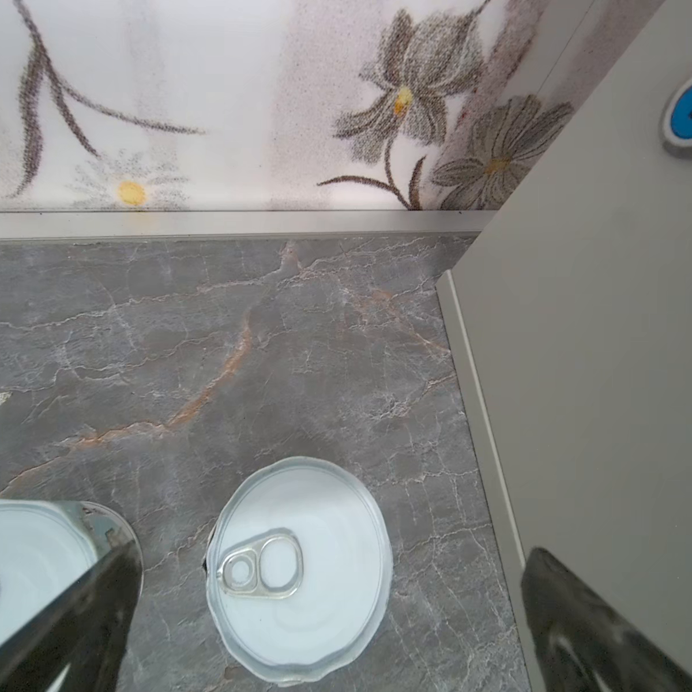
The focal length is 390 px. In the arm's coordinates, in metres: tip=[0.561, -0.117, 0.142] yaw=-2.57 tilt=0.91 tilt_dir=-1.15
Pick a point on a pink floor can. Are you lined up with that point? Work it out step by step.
Pink floor can: pixel (297, 575)
Spot straight below the gripper: (293, 551)
Offset right in the image ≈ 0.002 m
Offset up in the image ≈ -0.008 m
Image right, in the arm's axes = (cos(yaw), sin(yaw)) = (cos(-2.57), sin(-2.57)) = (-0.841, -0.541)
Image up, in the arm's axes = (-sin(yaw), cos(yaw)) = (0.541, -0.841)
Move = offset right × image right + offset up × image up = 0.002 × (-0.841, -0.541) + (-0.008) × (0.541, -0.841) = (-0.006, 0.006) m
New position = tip + move = (0.561, -0.117) + (-0.006, 0.006) = (0.555, -0.111) m
Length of the move = √((-0.006)² + 0.006²) = 0.008 m
Lined up (within 0.02 m)? 0.008 < 0.02, so yes
